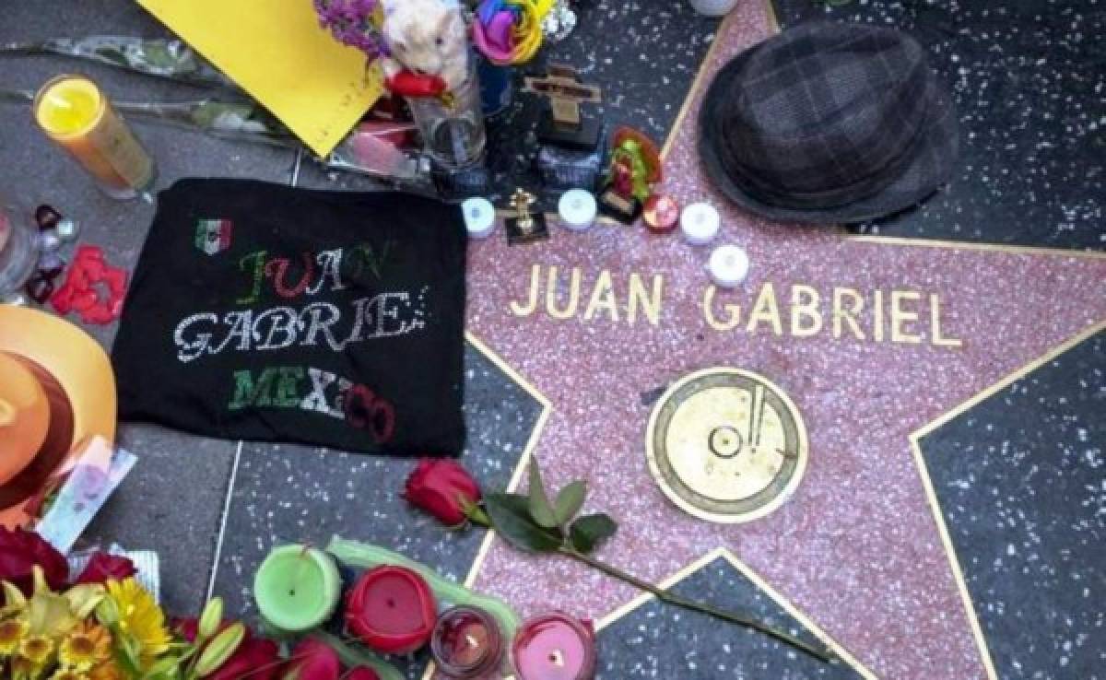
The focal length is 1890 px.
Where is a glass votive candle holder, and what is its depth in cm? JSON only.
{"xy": [94, 134], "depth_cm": 195.7}
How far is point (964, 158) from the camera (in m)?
2.00
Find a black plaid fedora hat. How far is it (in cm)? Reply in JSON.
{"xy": [828, 125], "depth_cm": 189.2}
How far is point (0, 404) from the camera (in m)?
1.81
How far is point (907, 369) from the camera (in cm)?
193.5
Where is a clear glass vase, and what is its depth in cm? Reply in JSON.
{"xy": [452, 123], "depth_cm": 196.4}
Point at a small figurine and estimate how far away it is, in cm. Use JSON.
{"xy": [629, 175], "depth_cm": 197.9}
